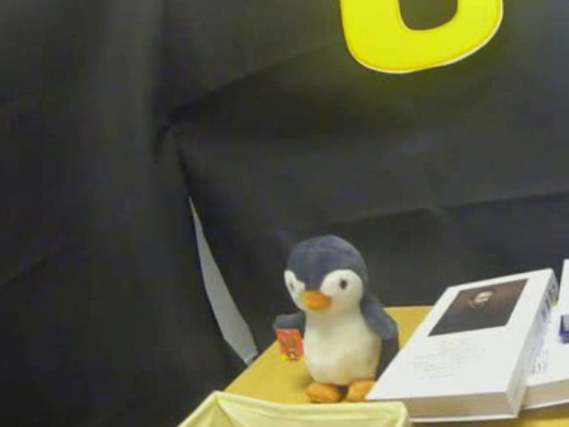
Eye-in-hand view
the depth at the surface at (536, 147)?
(a) 14.7 inches (b) 28.0 inches (c) 7.7 inches
Answer: b
How far is the surface at (254, 263) from me, looking through this camera?
(a) 45.4 inches (b) 13.4 inches (c) 7.2 inches (d) 24.6 inches
Answer: a
What's the camera-distance offset of the surface at (205, 297) beyond the surface at (259, 19)?
(a) 3.9 inches (b) 1.9 inches (c) 8.1 inches
Answer: c
